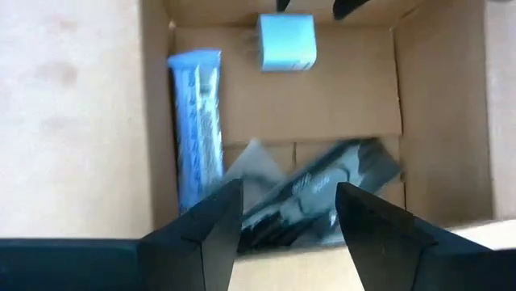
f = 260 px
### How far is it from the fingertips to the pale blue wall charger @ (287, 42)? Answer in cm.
14.4 cm

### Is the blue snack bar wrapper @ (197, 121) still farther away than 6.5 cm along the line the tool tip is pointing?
yes

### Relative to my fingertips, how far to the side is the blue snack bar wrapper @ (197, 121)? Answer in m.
0.059 m left

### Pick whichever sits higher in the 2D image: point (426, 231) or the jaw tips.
the jaw tips

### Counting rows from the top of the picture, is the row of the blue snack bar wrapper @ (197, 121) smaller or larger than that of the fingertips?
smaller

